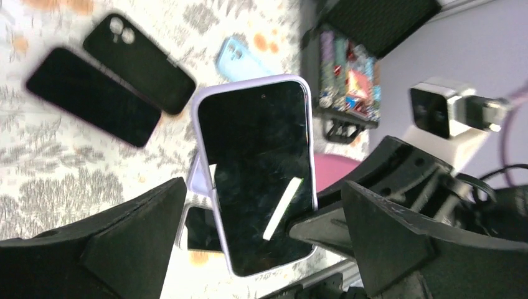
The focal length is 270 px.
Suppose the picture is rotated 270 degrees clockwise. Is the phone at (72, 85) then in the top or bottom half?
Bottom
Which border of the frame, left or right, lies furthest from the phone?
Right
